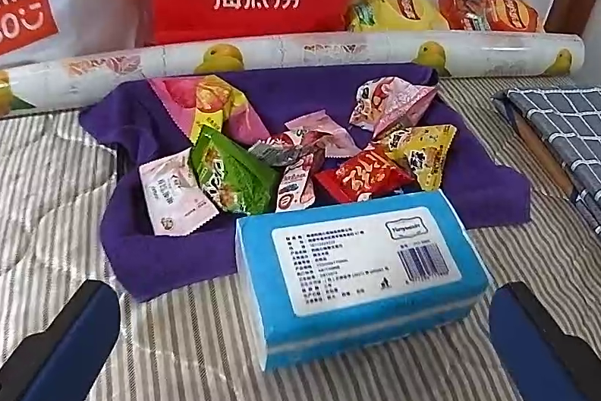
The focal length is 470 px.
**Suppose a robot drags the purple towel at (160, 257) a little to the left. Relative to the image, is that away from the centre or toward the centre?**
away from the centre

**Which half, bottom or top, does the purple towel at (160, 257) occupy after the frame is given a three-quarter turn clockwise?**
bottom

